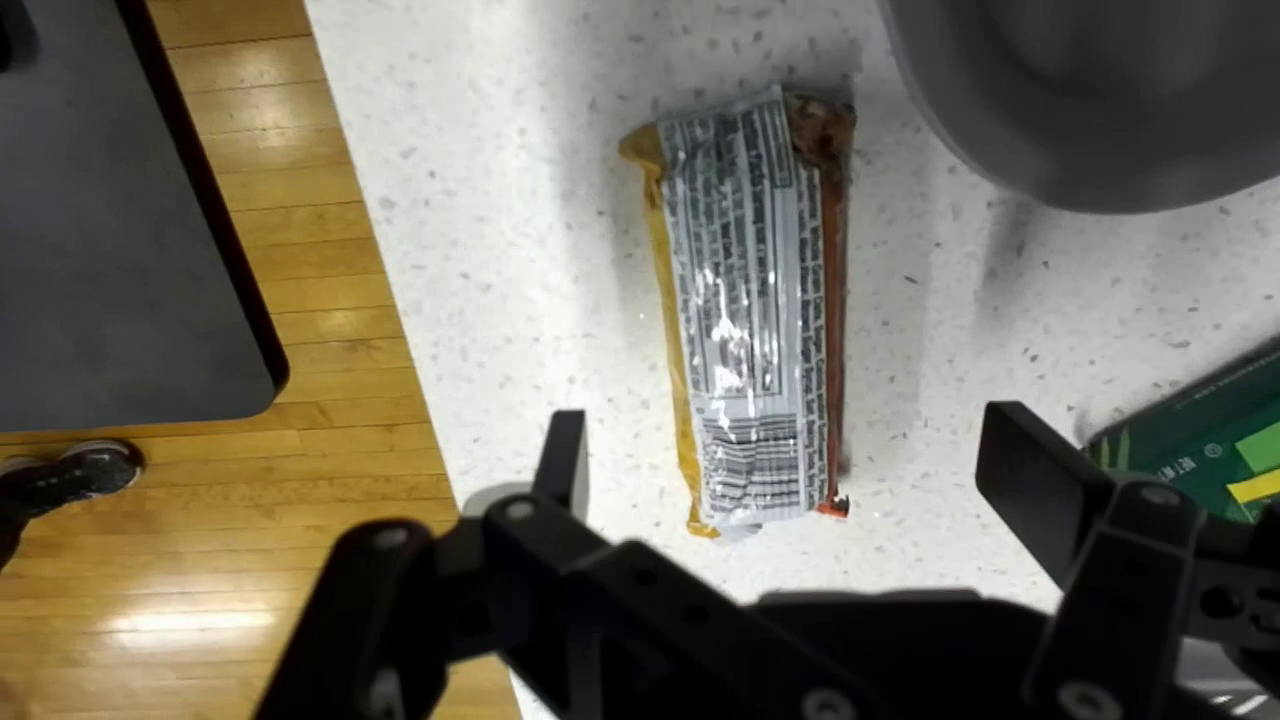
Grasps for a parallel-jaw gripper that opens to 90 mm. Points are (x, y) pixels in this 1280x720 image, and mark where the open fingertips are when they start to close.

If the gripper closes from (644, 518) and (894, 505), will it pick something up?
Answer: No

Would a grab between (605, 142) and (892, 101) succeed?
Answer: No

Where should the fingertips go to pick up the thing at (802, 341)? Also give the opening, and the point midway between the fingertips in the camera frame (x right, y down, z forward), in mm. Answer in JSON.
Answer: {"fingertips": [[630, 361], [872, 331]], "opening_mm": 64, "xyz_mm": [27, -1, 192]}

